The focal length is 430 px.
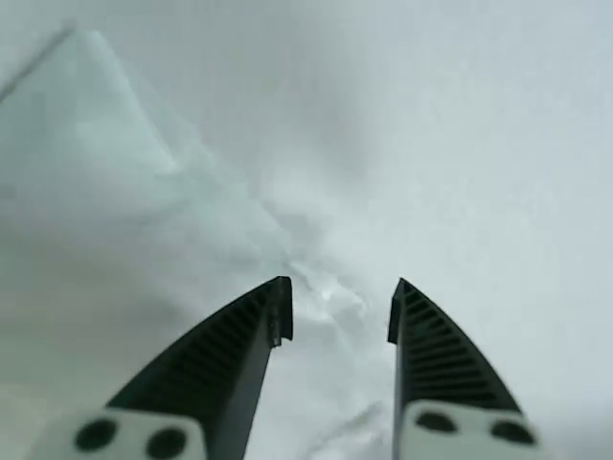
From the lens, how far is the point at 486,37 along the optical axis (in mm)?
144

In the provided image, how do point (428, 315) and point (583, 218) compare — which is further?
point (583, 218)

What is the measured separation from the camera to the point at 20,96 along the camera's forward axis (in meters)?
0.142

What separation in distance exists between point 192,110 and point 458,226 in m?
0.103

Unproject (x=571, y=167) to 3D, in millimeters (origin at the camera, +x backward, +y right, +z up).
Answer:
(-157, 92, 23)

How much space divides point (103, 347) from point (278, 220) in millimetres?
81

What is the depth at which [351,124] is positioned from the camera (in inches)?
5.85

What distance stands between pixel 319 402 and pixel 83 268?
101mm

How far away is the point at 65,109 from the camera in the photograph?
14.4cm

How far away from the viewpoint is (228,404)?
0.279 ft

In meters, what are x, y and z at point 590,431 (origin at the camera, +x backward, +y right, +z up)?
(-0.184, 0.117, -0.086)

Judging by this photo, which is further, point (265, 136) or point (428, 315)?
point (265, 136)

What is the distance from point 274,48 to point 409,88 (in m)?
0.047

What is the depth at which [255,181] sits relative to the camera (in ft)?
0.501

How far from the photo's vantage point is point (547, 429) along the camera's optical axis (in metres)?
0.182

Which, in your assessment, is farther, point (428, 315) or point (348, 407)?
point (348, 407)

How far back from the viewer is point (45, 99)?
0.143m

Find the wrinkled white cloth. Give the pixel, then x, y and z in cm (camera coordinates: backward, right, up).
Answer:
(115, 219), at (-15.2, -7.0, 0.4)
